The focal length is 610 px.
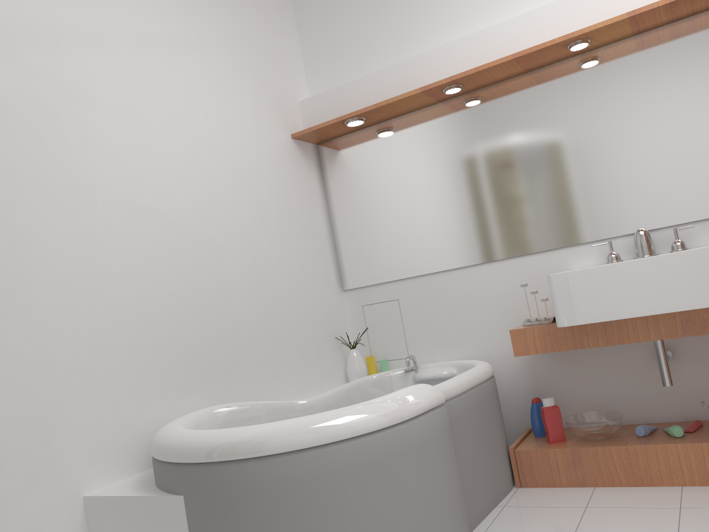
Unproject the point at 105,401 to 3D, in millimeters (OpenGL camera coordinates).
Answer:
(-857, -466, -2114)

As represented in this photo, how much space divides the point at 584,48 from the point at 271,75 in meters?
1.62

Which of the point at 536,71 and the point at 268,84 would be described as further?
the point at 268,84

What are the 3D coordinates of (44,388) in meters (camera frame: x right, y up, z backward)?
(-0.98, -0.39, -1.94)

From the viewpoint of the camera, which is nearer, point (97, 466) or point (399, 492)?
point (399, 492)

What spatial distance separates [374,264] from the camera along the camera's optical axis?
350 centimetres

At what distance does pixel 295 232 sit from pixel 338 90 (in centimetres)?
84

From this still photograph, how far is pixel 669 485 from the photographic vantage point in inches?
97.4

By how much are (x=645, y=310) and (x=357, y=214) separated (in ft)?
5.58

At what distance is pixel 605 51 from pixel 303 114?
1.63 metres

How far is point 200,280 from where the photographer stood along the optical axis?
262 cm

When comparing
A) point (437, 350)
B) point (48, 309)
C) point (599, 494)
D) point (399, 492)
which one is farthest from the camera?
point (437, 350)

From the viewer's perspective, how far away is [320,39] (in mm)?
3649

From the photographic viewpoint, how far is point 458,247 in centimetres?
325

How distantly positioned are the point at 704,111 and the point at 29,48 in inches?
107

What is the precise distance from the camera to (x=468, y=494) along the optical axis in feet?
7.88

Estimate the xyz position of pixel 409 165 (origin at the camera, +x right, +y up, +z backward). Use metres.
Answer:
(0.30, 0.55, -3.38)

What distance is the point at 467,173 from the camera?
322 cm

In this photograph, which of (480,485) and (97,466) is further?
(480,485)

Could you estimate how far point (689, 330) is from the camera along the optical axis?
7.95ft

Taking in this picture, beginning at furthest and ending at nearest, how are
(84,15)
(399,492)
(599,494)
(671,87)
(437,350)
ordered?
(437,350), (671,87), (599,494), (84,15), (399,492)

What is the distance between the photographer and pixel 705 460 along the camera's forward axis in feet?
7.90

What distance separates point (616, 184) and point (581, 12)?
801 mm
